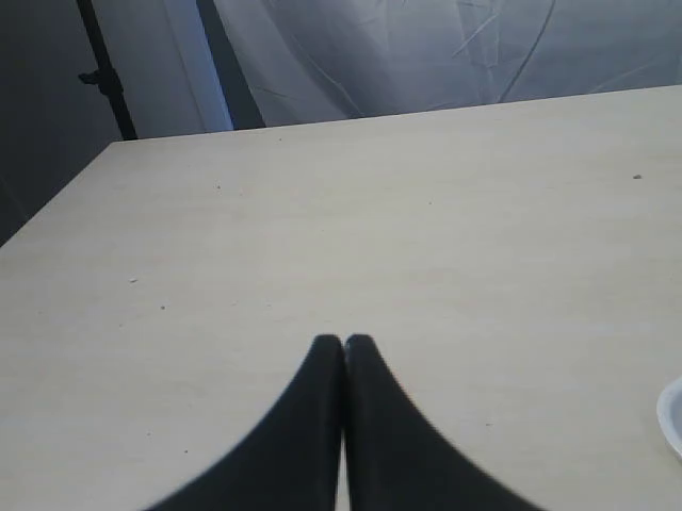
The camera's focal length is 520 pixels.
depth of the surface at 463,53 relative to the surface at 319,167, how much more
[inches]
7.4 inches
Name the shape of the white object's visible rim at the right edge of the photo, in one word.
Curved
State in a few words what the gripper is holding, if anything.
Nothing
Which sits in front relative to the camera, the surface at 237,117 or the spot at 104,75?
the spot at 104,75
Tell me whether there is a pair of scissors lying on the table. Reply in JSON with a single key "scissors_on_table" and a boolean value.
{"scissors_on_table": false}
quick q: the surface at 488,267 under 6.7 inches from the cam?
no
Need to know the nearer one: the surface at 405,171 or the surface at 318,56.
the surface at 405,171
